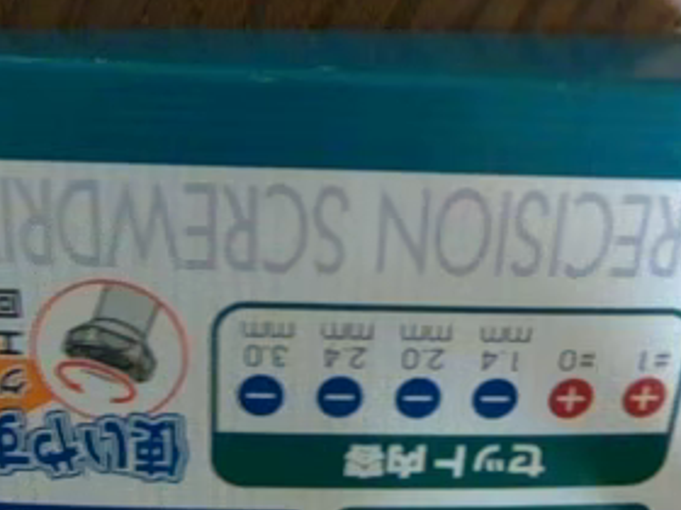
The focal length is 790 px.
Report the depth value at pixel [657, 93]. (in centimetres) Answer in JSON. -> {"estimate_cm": 5.6}
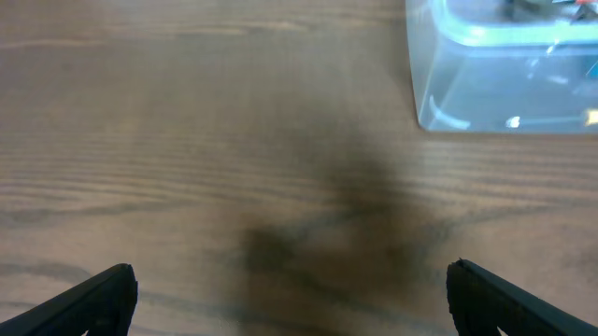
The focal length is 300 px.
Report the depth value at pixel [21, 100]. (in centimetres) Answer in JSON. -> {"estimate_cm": 29.8}
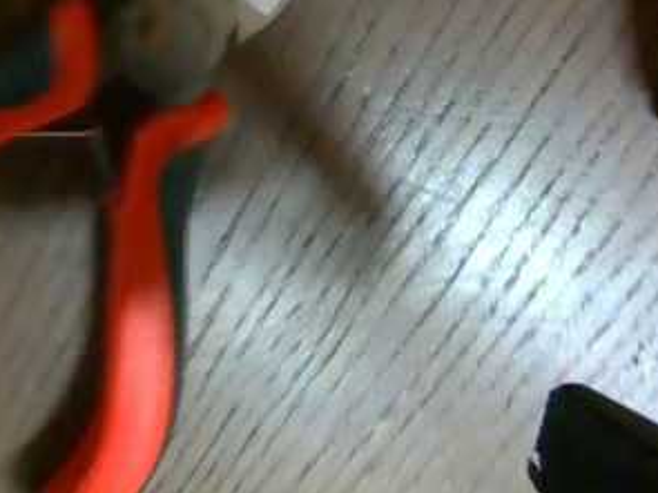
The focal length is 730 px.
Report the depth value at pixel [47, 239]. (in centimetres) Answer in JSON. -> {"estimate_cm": 10.0}
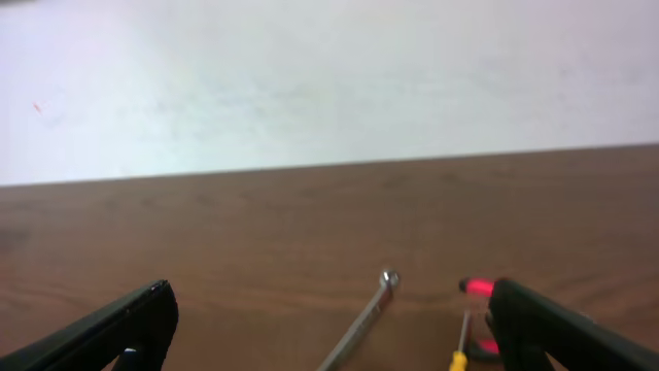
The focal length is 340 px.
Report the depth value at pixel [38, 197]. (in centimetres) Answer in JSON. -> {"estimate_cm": 69.7}
